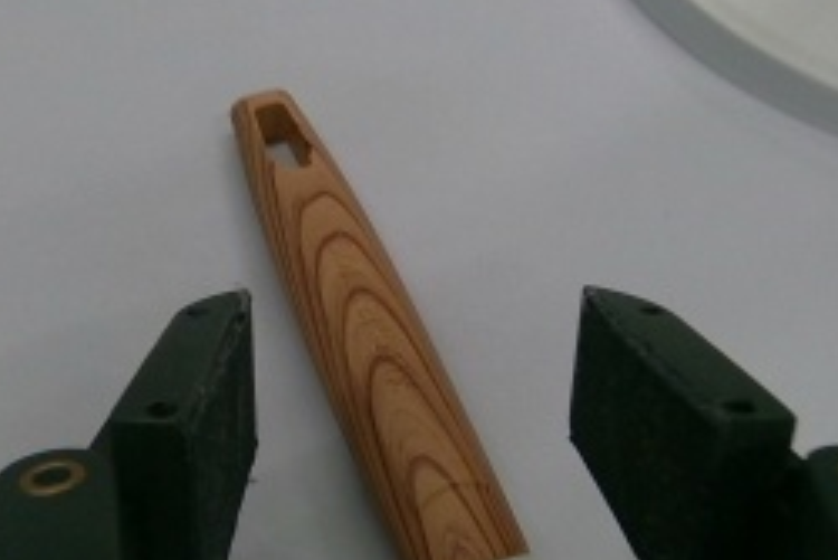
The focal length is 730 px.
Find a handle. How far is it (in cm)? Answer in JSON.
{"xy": [447, 514], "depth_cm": 11.5}
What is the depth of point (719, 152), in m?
0.18
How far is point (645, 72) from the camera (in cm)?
19.3
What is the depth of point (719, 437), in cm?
7.0
